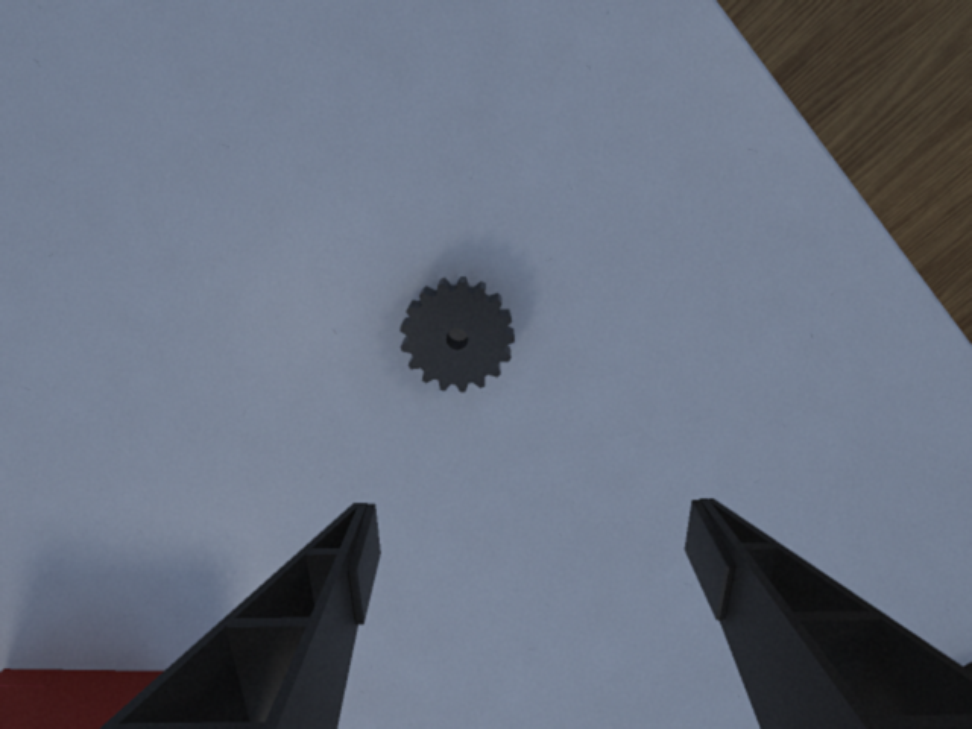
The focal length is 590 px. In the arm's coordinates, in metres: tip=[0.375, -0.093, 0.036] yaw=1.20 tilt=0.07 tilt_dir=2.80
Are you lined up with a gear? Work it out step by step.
Gear: pixel (450, 351)
Where the gripper would land: (512, 355)
Gap right in the picture ≈ -0.027 m
Gap up in the picture ≈ 0.007 m
Picture right, in the arm's axes = (cos(yaw), sin(yaw)) = (cos(1.20), sin(1.20)) = (0.362, 0.932)
Picture up, in the arm's axes = (-sin(yaw), cos(yaw)) = (-0.932, 0.362)
Move = gap right * picture right + gap up * picture up = -0.027 * (0.362, 0.932) + 0.007 * (-0.932, 0.362) = (-0.016, -0.023) m
Target = tip + move = (0.375, -0.093) + (-0.016, -0.023) = (0.359, -0.116) m
Distance to move = sqrt((-0.016)^2 + (-0.023)^2) = 0.028 m
Lined up (within 0.02 m)? 0.028 >= 0.02, so no
